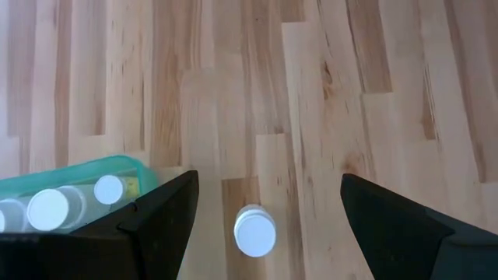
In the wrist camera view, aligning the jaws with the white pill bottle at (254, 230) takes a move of 1 cm left and 9 cm down.
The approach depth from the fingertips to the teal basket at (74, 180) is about 11 cm.
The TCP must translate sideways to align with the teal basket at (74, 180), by 18 cm left.
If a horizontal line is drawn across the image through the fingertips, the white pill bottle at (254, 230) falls below it.
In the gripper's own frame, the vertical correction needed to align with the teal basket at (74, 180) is 6 cm down.
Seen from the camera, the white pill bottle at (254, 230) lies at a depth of 22 cm.
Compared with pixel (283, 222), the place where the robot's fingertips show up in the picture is higher.
